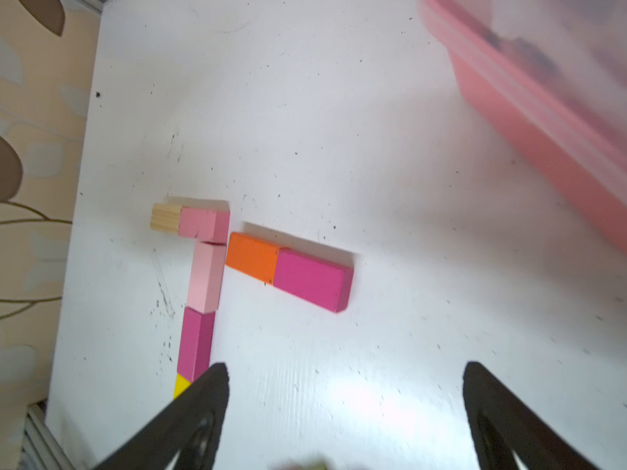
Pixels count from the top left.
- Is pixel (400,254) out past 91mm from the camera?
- yes
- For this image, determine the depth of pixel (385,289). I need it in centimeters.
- 17.5cm
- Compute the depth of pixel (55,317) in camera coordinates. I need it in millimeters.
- 577mm
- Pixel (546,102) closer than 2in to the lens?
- no
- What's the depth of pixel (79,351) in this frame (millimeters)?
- 447mm
